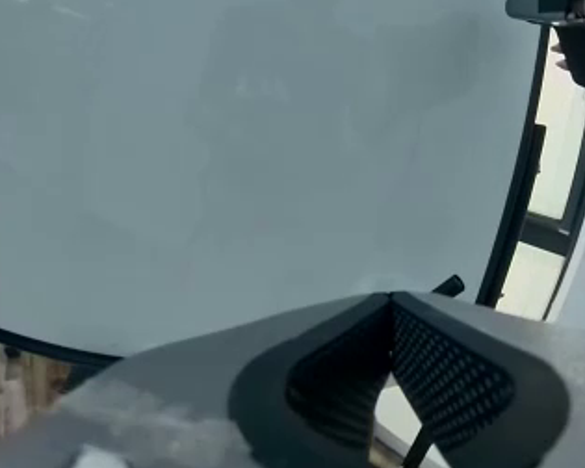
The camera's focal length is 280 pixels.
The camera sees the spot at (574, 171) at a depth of 57 centimeters.
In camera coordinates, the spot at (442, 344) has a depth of 8 centimeters.
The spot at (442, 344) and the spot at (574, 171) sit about 96 centimeters from each other.
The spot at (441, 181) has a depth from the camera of 26 centimeters.
